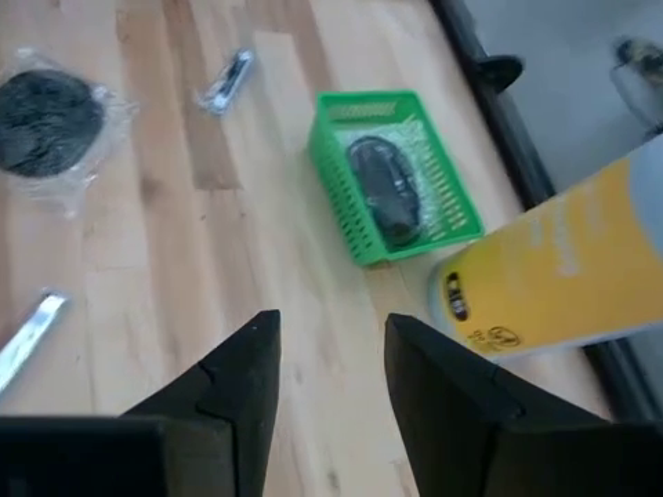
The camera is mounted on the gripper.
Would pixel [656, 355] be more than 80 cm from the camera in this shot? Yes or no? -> Yes
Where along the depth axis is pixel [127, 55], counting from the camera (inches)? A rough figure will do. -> 15 in
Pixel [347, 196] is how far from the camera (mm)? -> 369 mm
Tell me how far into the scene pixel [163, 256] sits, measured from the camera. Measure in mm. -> 320 mm
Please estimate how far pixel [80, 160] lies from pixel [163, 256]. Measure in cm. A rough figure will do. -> 10 cm
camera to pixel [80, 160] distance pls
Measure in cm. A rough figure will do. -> 32 cm
